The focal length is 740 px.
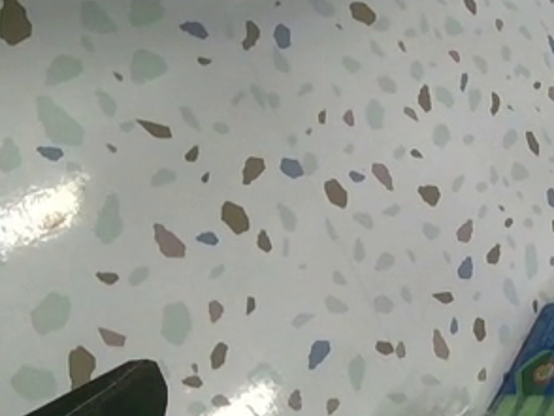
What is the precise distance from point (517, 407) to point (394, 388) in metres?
0.09

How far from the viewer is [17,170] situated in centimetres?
35.4

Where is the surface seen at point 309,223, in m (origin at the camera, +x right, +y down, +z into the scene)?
(0.020, 0.009, 0.429)

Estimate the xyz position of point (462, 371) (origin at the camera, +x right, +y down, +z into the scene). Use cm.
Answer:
(12.1, 10.8, 46.5)

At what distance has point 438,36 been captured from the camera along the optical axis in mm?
525

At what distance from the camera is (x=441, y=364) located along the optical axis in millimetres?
456

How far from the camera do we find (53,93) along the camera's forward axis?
1.216ft

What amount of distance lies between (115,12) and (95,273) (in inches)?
5.31

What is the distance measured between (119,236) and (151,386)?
23.2 centimetres

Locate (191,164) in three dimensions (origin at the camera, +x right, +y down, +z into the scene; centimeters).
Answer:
(-4.3, -2.2, 39.9)

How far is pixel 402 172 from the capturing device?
0.48 m

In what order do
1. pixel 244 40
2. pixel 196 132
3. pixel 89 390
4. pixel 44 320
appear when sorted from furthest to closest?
pixel 244 40 → pixel 196 132 → pixel 44 320 → pixel 89 390

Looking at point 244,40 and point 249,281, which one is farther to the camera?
point 244,40

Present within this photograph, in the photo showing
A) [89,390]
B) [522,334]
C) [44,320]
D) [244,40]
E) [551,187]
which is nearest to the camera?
[89,390]

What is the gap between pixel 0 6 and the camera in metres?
0.37

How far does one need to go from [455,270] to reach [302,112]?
5.78 inches

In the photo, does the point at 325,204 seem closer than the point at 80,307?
No

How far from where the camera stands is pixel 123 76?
39.1 cm

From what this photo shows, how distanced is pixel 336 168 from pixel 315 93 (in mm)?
47

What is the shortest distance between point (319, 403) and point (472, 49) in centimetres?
29.3

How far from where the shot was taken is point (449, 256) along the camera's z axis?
48.2 cm

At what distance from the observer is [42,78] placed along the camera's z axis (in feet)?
1.21

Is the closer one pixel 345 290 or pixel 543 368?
pixel 345 290
